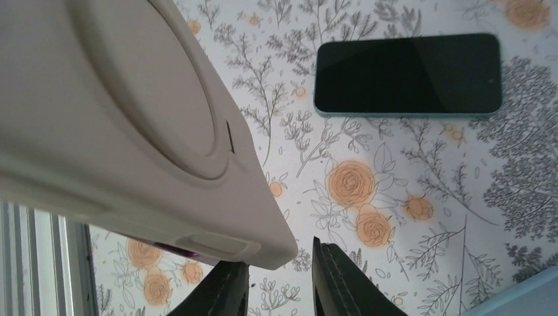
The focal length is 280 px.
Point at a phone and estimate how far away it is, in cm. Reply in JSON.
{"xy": [425, 76], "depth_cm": 23.4}
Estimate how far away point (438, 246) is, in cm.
21.7
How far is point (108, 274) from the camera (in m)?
0.275
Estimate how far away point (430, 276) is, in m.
0.214
